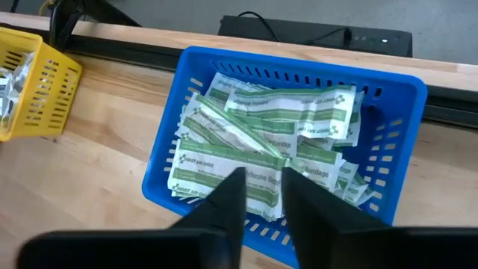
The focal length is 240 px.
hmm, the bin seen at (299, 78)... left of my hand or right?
Right
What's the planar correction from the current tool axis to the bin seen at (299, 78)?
Right 0.026 metres; up 0.035 metres
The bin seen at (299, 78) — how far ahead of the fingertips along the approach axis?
Approximately 0.063 metres
